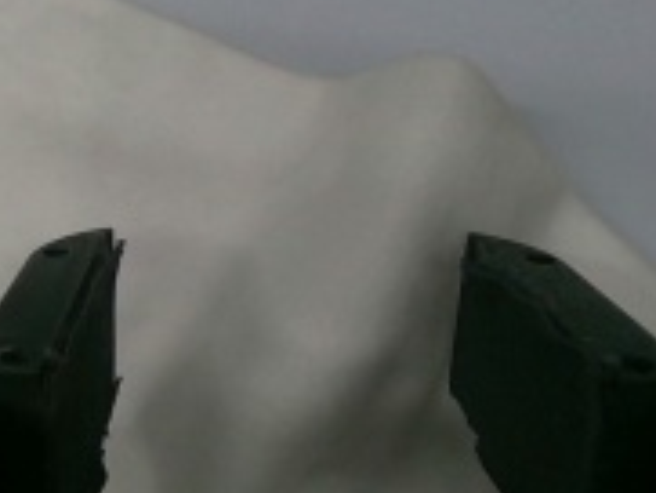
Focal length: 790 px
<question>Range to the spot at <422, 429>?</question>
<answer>101 mm</answer>
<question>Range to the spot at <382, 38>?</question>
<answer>142 mm</answer>
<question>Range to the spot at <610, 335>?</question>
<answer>78 mm</answer>
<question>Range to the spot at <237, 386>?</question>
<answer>114 mm</answer>
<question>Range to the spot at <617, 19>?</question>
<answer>146 mm</answer>
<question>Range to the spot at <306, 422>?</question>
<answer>112 mm</answer>
